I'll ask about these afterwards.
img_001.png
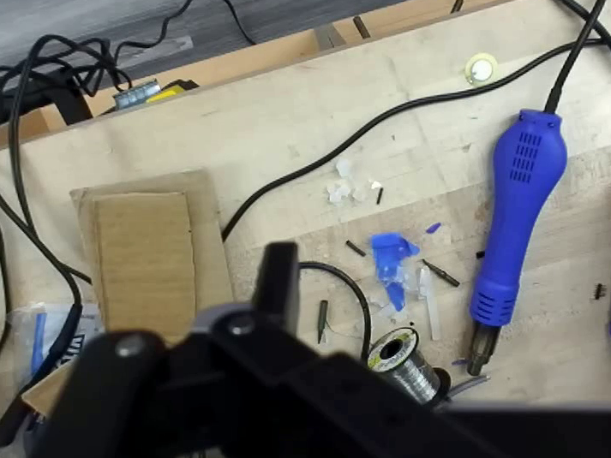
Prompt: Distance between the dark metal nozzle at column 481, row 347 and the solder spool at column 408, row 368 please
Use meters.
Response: 0.069

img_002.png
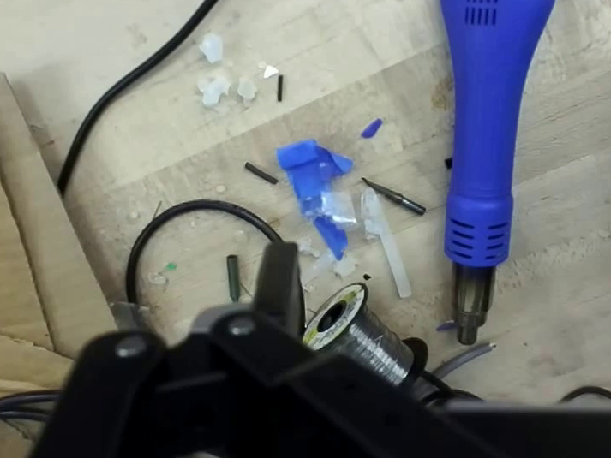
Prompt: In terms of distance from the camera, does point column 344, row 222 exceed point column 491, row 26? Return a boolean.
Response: true

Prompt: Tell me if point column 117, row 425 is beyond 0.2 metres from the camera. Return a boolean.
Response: false

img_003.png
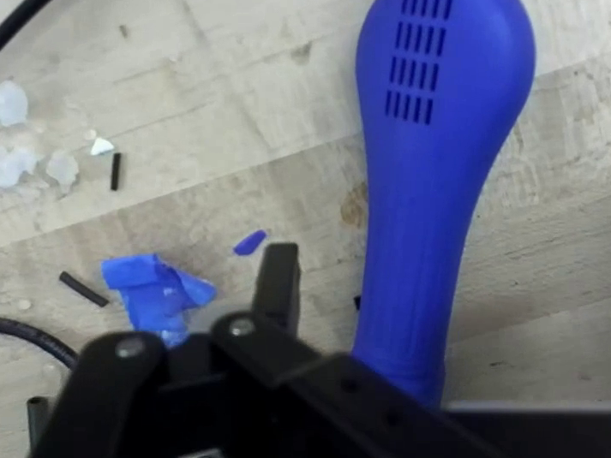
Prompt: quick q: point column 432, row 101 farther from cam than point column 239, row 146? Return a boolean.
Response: false

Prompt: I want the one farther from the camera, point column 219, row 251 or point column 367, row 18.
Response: point column 219, row 251

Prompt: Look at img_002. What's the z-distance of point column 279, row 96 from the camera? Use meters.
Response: 0.345

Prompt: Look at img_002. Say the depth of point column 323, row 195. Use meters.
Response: 0.353

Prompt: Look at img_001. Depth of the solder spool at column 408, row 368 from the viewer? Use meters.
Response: 0.531

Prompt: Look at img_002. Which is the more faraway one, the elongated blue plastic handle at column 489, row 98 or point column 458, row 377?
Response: point column 458, row 377

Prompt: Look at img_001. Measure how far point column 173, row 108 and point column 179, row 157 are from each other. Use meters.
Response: 0.039

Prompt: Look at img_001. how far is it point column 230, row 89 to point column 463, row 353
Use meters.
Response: 0.316

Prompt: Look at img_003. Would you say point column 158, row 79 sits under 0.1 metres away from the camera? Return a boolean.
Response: false

